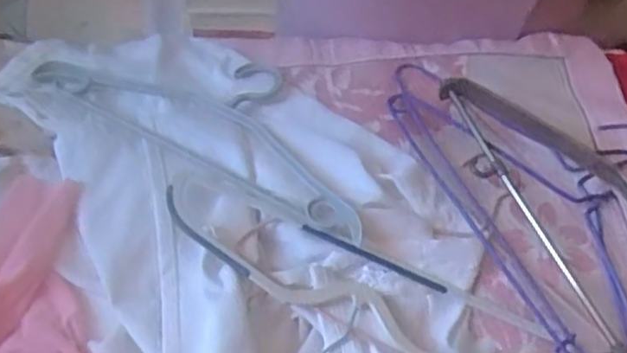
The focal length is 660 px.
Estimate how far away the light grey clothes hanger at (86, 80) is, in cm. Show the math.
Edges: (48, 61), (361, 229)
Actual size ≈ 38.3 cm
Apparent size = √((361 - 48)² + (229 - 61)²) = 355 px
Depth = focal length · actual size / apparent size = 660 · 38.3 / 355 = 71.2 cm
